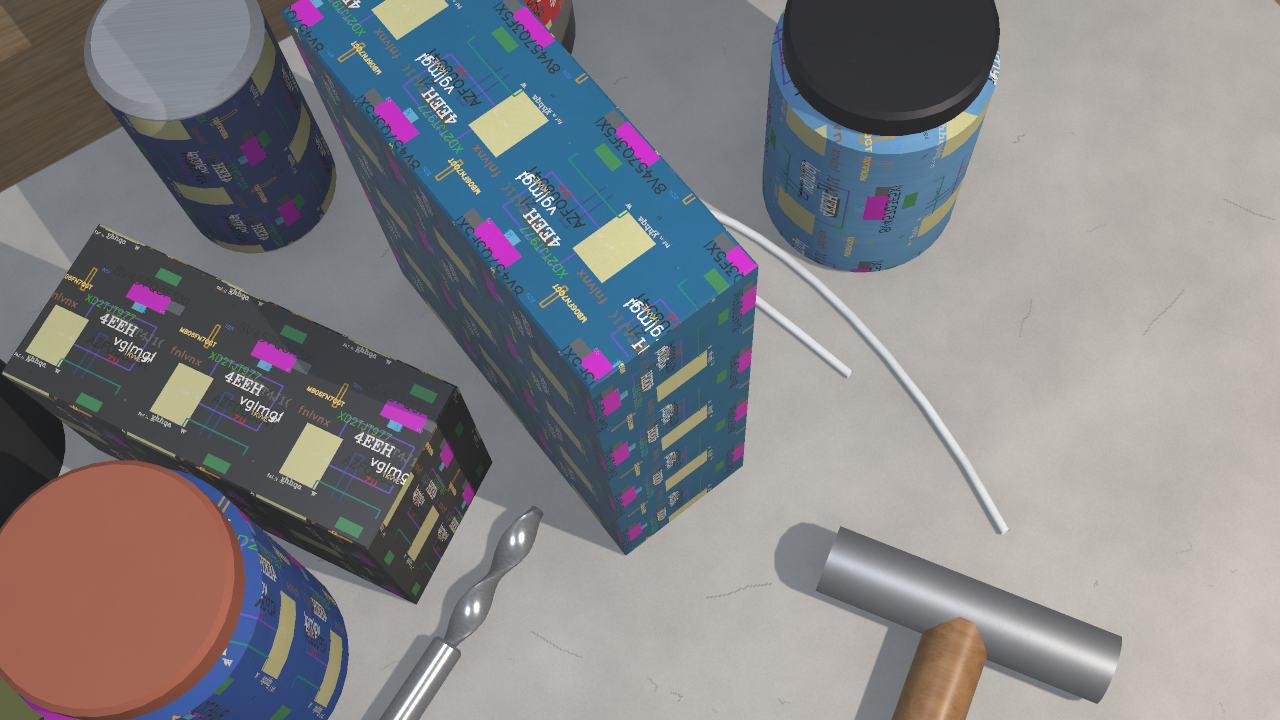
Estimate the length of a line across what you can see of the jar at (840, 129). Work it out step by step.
Real size ≈ 7.8 cm
Opposite edges: (766, 124), (976, 140)
Size in pixels = √((976 − 766)² + (140 − 124)²) = 211 px
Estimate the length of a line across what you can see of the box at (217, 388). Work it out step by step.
Real size ≈ 17.2 cm
Opposite edges: (45, 305), (466, 510)
Size in pixels = √((466 − 45)² + (510 − 305)²) = 468 px
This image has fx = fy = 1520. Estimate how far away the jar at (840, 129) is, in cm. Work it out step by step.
Depth = focal length × real size / size in pixels = 1520 × 7.8 / 211 = 56.2 cm
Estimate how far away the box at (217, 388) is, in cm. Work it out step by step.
Depth = focal length × real size / size in pixels = 1520 × 17.2 / 468 = 55.9 cm
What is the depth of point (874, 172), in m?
0.545
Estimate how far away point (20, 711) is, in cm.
55.5
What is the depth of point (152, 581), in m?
0.450
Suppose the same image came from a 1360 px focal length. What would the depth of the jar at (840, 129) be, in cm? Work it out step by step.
Depth = focal length × real size / size in pixels = 1360 × 7.8 / 211 = 50.3 cm
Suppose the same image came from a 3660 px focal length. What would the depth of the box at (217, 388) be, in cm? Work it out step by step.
Depth = focal length × real size / size in pixels = 3660 × 17.2 / 468 = 134.5 cm
